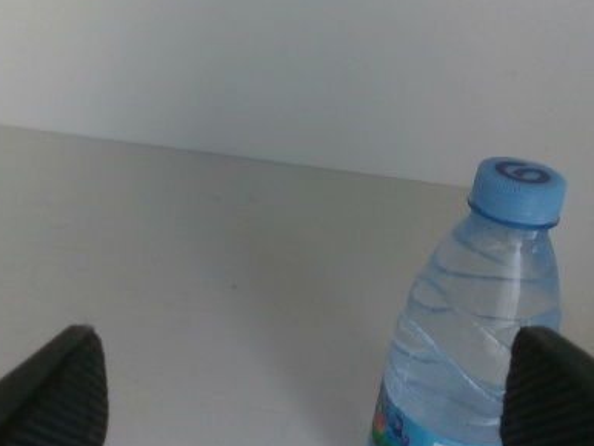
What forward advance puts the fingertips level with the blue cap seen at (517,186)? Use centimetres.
roughly 12.0 cm
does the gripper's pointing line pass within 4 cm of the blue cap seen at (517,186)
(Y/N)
N
